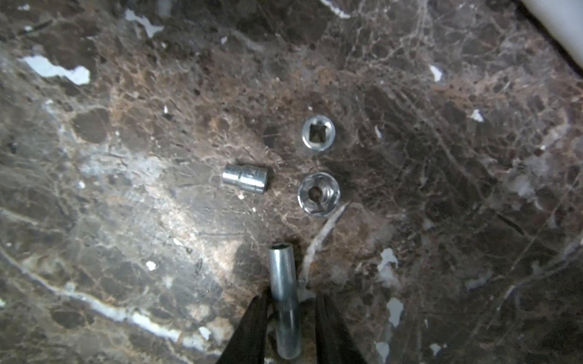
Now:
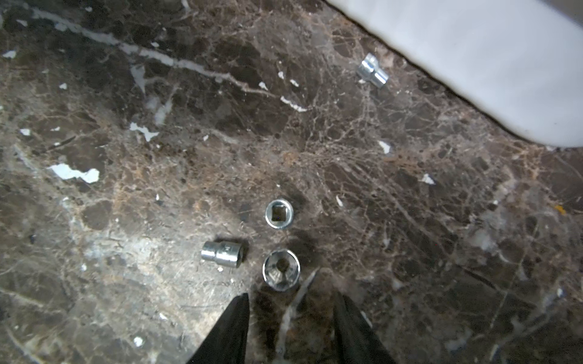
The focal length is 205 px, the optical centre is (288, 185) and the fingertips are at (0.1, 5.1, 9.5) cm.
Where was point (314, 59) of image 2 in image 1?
out of view
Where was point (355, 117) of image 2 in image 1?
[406, 33]
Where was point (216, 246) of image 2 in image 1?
[240, 169]
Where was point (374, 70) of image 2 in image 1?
out of view
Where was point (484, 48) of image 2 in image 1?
out of view
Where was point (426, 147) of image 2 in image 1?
[482, 79]
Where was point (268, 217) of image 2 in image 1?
[306, 137]
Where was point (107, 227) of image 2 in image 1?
[105, 140]
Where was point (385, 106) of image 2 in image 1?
[444, 22]
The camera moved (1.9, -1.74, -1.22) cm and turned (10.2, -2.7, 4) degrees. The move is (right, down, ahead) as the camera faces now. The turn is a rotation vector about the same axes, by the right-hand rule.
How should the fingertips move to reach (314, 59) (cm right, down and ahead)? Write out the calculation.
Same point in image 1: out of view, so can't triangulate
Depth ≈ 12.6 cm
Right of the camera ≈ 1.6 cm
Down from the camera ≈ -7.3 cm
From the fingertips = (right, down, depth) - fingertips = (1.6, -7.3, 12.6) - (0.1, 5.1, 9.5) = (1.5, -12.4, 3.1) cm
If I closed now, would that point be between the fingertips? no
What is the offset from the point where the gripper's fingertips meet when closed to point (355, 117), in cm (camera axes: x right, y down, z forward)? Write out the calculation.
Same point in image 1: (406, 33)
Lens distortion: small
Corrected for the turn = (406, 33) rotated by (-10.2, 2.7, -4) degrees = (397, 73)
Disparity in y = 73 - 117 = -44 px
Pixels from centre = 73 - 185 = -112 px
Depth = (focal length × move down - pixels from centre × move ahead) / disparity = (205 × (-1.74) - (-112) × (-1.22)) / (-44) = (-356.7 - 136.64) / (-44) = -493.34 / (-44) = 11.2 cm
Right of the camera ≈ 3.6 cm
Down from the camera ≈ -3.5 cm
From the fingertips = (right, down, depth) - fingertips = (3.6, -3.5, 11.2) - (0.1, 5.1, 9.5) = (3.5, -8.6, 1.7) cm
If I closed now, would that point be between the fingertips? no
